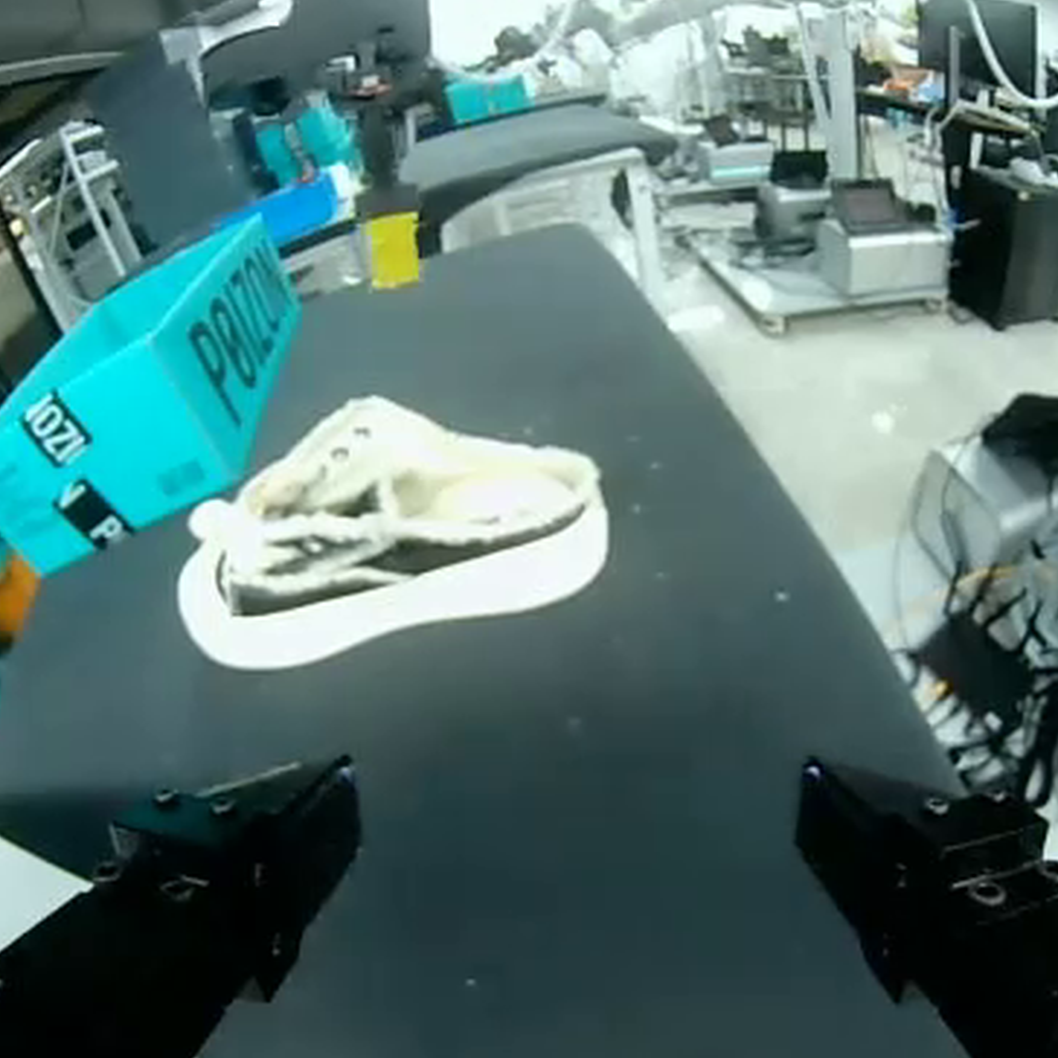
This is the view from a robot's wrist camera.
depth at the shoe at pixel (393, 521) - 10.4 in
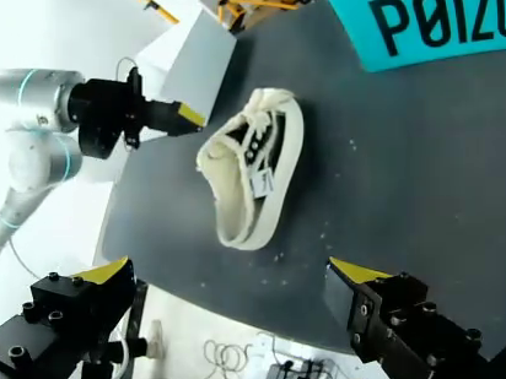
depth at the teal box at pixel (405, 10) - 8.6 in
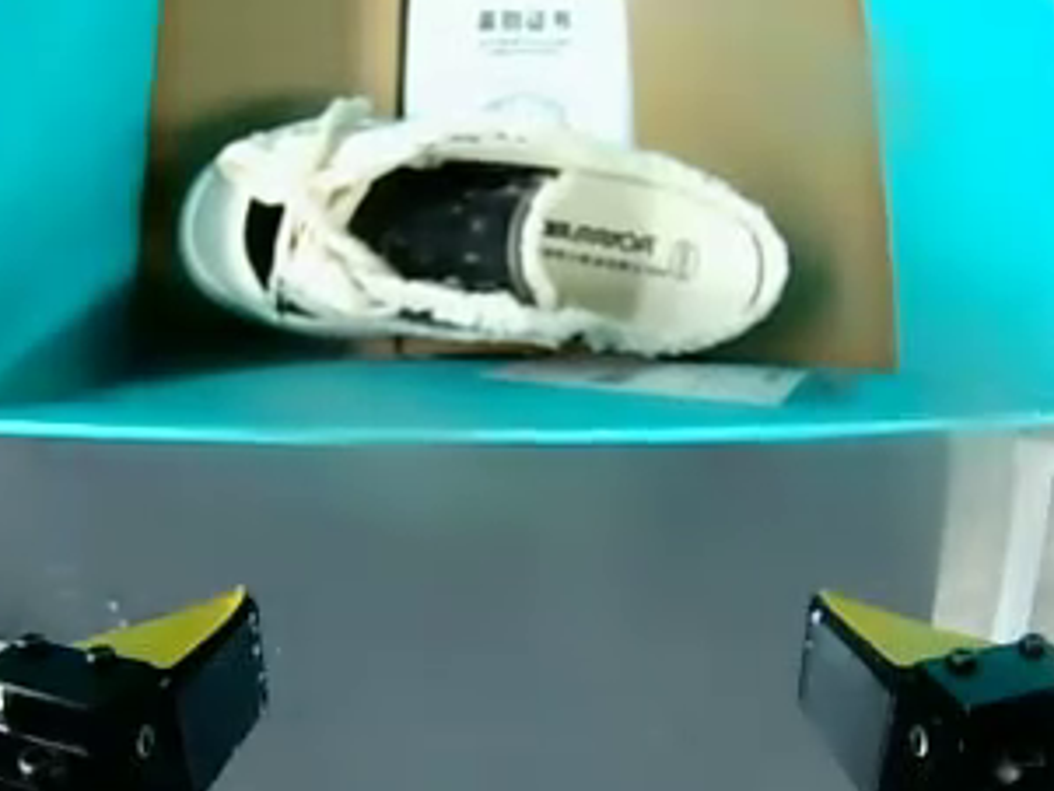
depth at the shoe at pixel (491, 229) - 11.1 in
